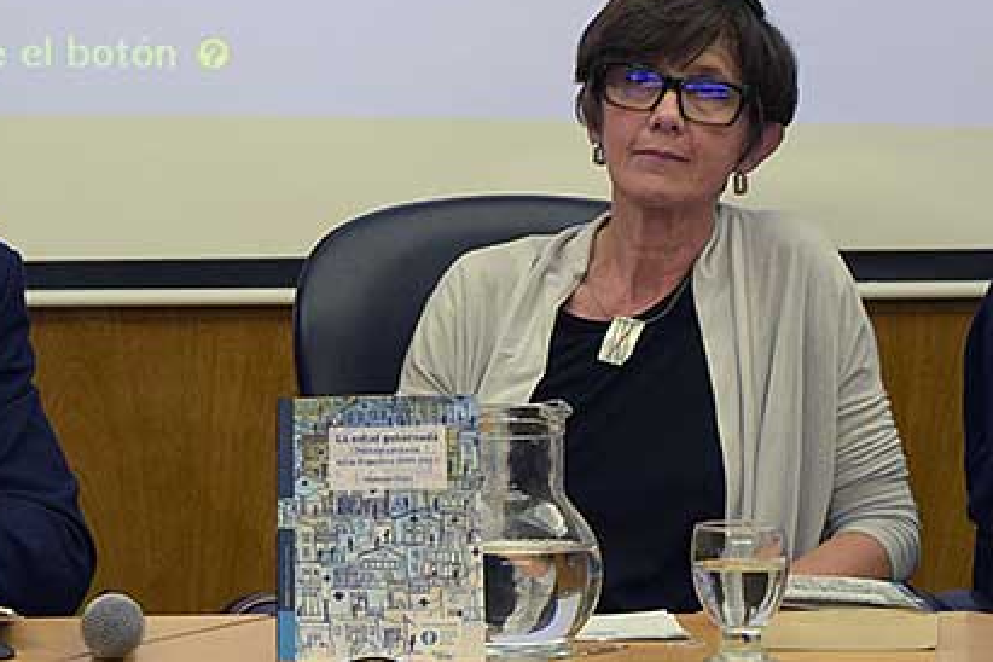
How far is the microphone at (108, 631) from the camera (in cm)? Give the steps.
Edges: (112, 592), (112, 661)
Real span parallel to the image plane ≈ 5.8 cm
Span in pixels = 661 - 592 = 69 px
Focal length ≈ 4180 px
Depth = focal length × real span / span in pixels = 4180 × 5.8 / 69 = 351.4 cm
